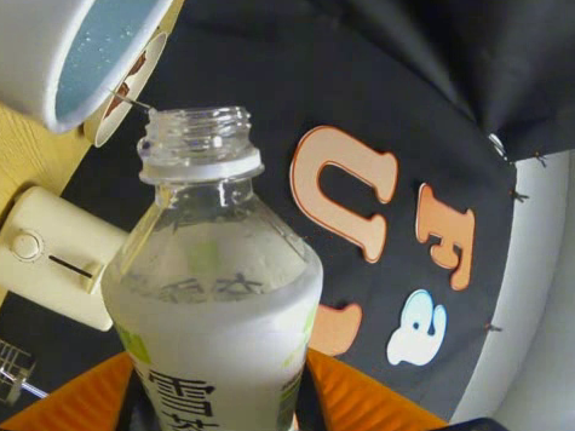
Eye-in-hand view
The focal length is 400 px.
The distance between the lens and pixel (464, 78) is 116.5 cm.
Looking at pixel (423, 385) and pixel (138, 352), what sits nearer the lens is pixel (138, 352).
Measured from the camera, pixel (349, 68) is 101.6 cm away.
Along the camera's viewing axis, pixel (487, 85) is 117.3 cm out.
